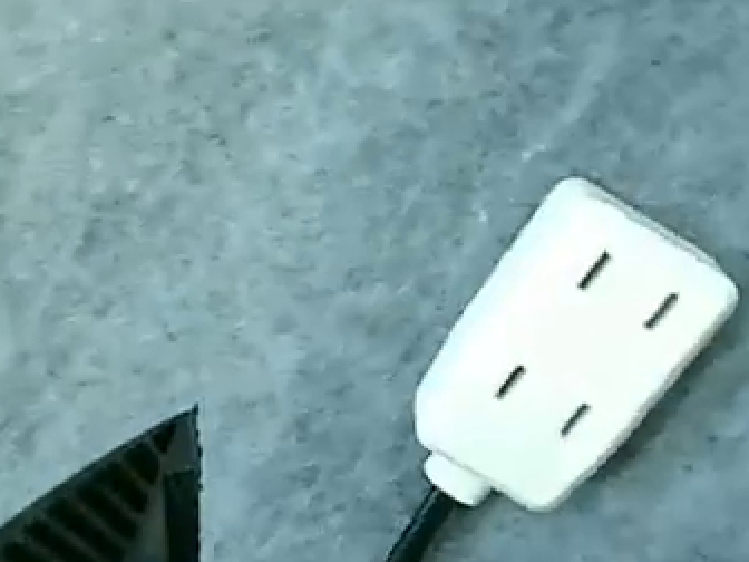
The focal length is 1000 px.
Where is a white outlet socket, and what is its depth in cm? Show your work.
Pixel: (578, 342)
Opposite edges: (472, 297), (640, 422)
Size in the image = √((640 - 472)² + (422 - 297)²) = 209 px
Physical size ≈ 3.2 cm
Depth = focal length · physical size / size in the image = 1000 · 3.2 / 209 = 15.3 cm
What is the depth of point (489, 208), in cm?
16.9
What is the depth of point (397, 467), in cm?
18.5
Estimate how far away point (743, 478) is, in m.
0.17
